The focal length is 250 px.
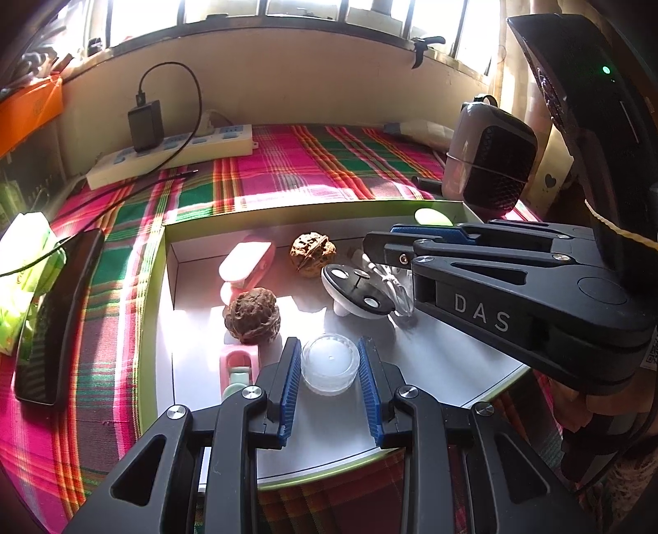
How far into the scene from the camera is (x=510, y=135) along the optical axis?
183 mm

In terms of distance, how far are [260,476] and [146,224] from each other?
21.8 centimetres

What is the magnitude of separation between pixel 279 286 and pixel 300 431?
87mm

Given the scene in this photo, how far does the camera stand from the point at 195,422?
6.5 cm

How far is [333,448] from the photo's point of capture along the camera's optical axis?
0.100m

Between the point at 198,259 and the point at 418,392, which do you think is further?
the point at 198,259

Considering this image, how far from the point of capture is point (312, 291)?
0.516ft

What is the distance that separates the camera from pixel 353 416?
0.112m

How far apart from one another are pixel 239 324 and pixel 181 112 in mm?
412

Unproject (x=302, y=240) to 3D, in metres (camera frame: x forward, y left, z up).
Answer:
(0.153, 0.016, 0.023)

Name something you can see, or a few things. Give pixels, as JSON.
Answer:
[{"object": "round clear lidded pot", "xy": [329, 361]}, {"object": "white cable", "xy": [396, 284]}]

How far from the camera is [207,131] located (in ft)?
0.906

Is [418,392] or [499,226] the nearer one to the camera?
[418,392]

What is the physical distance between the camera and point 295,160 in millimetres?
291

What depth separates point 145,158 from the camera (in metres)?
0.235

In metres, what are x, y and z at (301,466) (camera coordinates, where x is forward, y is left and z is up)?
(0.092, 0.012, -0.085)

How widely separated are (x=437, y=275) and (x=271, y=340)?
8.3 cm
